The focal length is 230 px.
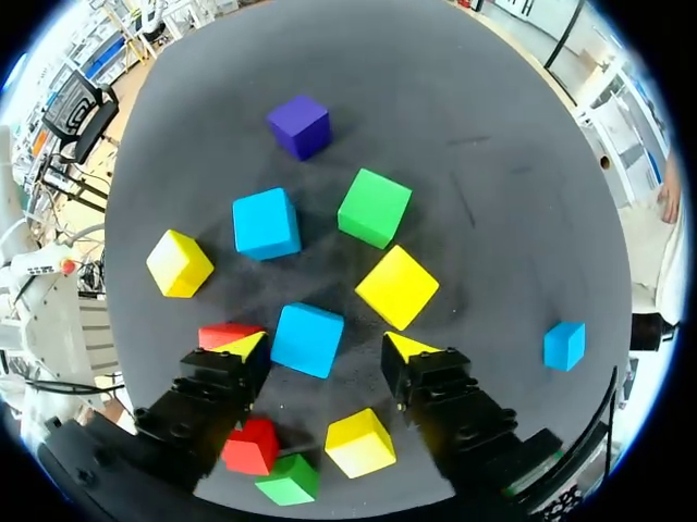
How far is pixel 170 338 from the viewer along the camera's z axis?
0.134 metres

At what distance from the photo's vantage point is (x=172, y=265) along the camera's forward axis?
0.366ft

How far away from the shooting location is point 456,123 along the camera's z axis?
0.497ft

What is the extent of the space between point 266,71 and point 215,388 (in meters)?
0.266

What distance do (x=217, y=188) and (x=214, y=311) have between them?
0.090 metres

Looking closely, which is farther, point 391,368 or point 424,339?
point 424,339

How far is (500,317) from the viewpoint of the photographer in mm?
122

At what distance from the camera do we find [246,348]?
0.085m

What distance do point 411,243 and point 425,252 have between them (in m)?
0.011

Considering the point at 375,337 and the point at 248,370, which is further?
the point at 375,337

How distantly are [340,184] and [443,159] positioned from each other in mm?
80

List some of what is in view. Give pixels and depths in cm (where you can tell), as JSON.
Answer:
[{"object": "lone blue cube", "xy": [564, 346]}, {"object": "yellow cube", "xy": [399, 286], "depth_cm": 10.2}, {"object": "red cube", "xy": [223, 332], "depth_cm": 10.3}, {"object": "purple cube", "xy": [300, 125], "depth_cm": 12.5}, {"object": "green cube", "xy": [376, 208], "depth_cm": 11.1}]

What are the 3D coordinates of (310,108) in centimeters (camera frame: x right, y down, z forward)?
(-1.5, -9.4, 12.7)

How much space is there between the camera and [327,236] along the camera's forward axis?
5.52 inches

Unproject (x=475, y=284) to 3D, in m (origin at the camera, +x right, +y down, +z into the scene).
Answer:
(0.091, 0.020, 0.128)

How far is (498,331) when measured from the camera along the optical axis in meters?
0.120

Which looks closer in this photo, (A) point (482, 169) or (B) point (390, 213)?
(B) point (390, 213)

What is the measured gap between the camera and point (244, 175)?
0.153m
